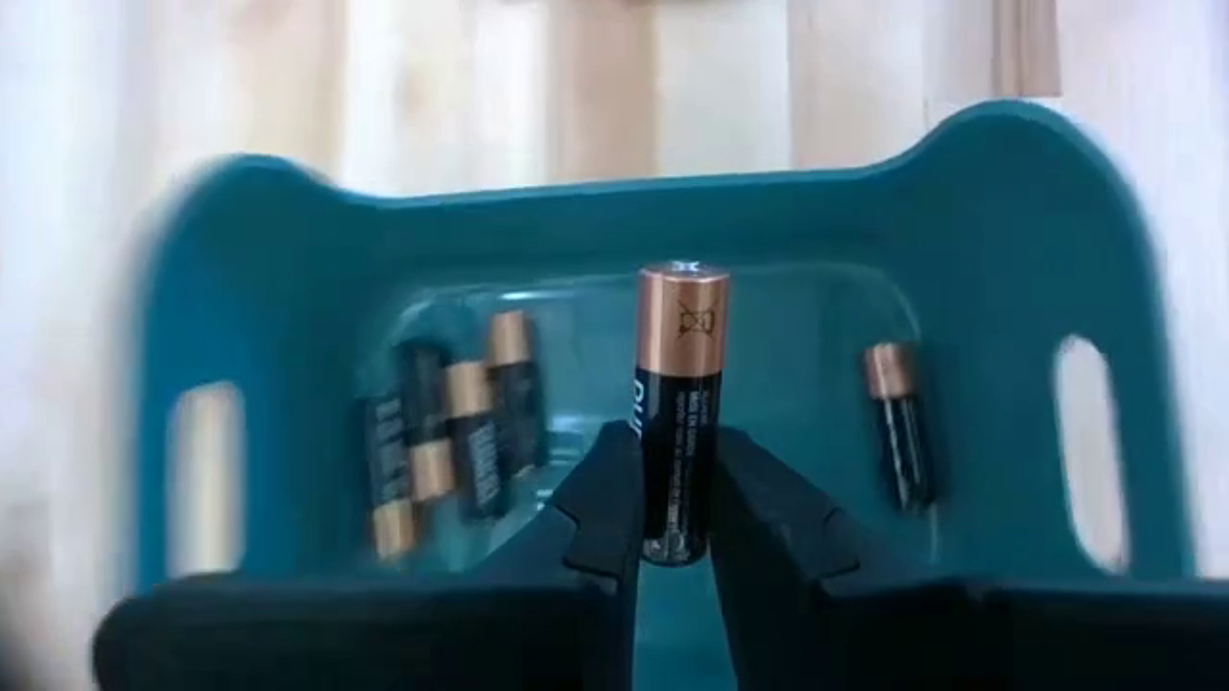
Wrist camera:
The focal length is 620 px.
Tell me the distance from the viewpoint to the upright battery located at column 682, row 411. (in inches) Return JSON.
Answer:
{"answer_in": 3.7}
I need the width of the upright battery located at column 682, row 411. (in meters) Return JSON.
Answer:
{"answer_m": 0.013}
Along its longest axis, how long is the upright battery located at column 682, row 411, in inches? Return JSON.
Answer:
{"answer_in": 1.9}
